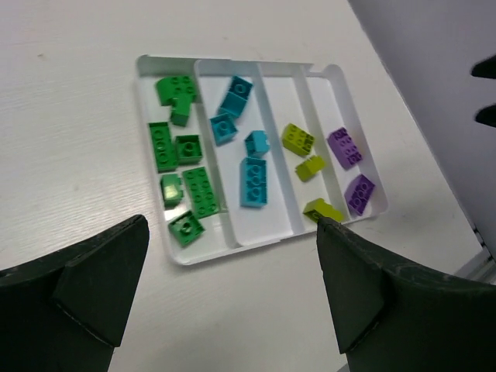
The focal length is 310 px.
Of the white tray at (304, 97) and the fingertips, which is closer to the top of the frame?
The white tray at (304, 97) is nearer the top of the frame than the fingertips.
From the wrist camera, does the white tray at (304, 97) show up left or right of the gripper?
I'm going with right.
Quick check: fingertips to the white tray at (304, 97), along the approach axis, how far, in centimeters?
About 35.1 centimeters, forward only.
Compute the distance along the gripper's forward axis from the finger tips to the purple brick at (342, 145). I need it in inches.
Roughly 11.2 inches ahead of the tips.
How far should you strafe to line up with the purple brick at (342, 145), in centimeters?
Best guess: 16.4 centimeters right.
